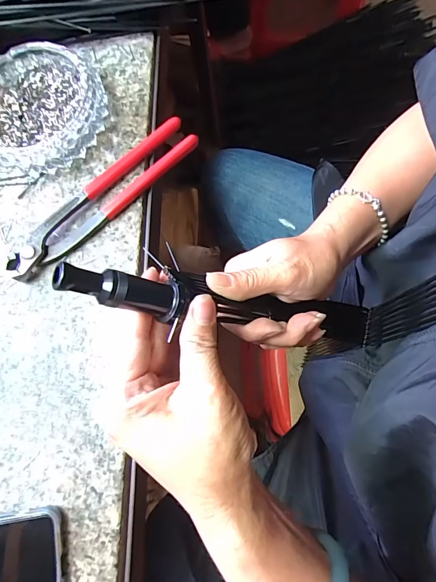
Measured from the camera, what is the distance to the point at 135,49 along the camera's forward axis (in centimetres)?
35.1

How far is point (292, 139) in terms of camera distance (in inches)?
41.29

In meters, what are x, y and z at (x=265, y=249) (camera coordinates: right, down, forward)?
(0.033, -0.029, 0.245)

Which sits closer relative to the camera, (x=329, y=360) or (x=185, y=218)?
(x=329, y=360)

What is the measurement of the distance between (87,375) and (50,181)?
0.183 m

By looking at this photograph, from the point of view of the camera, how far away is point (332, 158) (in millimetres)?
1064

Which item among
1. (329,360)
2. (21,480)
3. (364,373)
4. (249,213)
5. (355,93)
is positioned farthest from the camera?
(355,93)

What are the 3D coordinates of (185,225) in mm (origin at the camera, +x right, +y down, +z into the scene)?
(-95, -188, 1010)

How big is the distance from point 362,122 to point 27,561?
1.149 metres

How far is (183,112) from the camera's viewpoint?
1005mm

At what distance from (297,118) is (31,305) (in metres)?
0.962

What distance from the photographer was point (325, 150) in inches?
41.54

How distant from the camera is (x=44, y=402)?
0.279m

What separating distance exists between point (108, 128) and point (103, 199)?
0.074 m

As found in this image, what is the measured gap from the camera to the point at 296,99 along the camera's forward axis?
998 mm

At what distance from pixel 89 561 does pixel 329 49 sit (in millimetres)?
1195

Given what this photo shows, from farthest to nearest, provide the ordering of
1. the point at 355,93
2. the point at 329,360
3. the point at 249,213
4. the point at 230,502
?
the point at 355,93 > the point at 249,213 > the point at 329,360 > the point at 230,502

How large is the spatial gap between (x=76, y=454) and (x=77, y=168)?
25.0cm

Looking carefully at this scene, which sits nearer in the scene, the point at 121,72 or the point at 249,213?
the point at 121,72

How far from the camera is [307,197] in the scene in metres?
0.438

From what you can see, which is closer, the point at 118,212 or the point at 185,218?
the point at 118,212

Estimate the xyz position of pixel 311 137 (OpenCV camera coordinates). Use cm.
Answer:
(27.5, -45.1, 104.1)

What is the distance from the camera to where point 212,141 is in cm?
105.5
